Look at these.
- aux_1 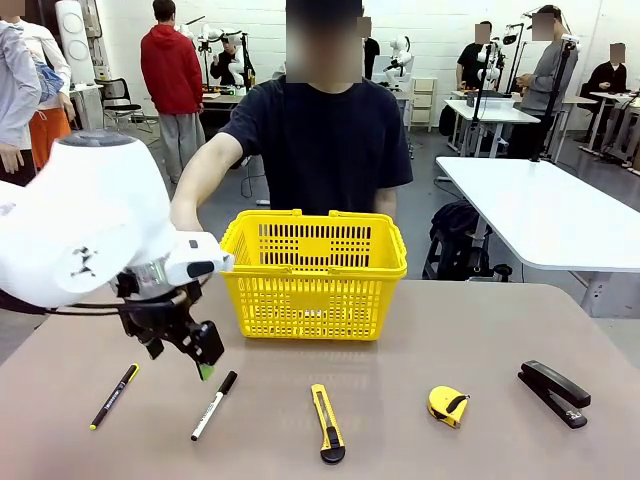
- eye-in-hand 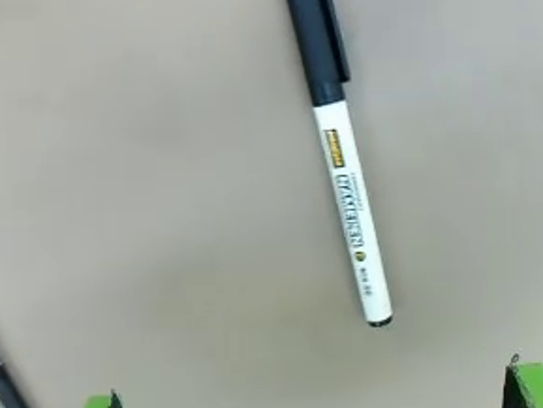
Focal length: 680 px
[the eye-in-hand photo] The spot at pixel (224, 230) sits 0.26 meters from the camera.
